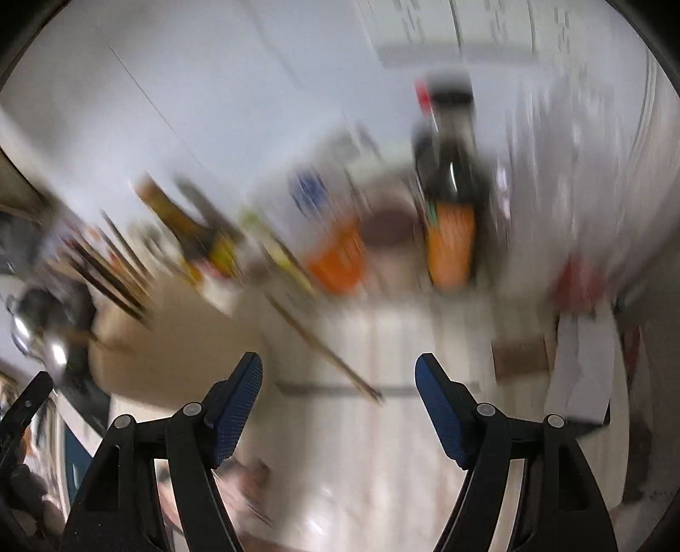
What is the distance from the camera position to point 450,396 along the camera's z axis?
79mm

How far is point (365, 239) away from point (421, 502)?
0.284 meters

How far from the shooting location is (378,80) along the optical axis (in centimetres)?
16.7

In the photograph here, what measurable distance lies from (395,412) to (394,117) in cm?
30.3

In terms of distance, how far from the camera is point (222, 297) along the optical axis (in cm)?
42.9

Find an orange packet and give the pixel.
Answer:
[340, 258]

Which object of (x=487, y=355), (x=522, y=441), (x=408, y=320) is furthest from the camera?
(x=408, y=320)

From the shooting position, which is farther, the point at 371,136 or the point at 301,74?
the point at 371,136

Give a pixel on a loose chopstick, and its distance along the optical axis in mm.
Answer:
(320, 346), 339 mm

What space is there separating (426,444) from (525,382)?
12.9cm

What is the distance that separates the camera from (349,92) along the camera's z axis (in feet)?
0.591

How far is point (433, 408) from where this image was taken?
8.7cm

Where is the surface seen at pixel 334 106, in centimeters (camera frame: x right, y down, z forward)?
(-0.4, -16.4, 19.4)

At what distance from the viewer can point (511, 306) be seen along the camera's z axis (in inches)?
10.42

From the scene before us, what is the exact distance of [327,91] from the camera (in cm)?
18.0

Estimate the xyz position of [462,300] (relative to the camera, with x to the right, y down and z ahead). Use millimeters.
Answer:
(150, 14, 295)

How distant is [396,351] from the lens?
30.0cm

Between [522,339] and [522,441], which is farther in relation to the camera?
[522,339]

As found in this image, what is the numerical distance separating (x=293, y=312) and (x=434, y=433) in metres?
0.253
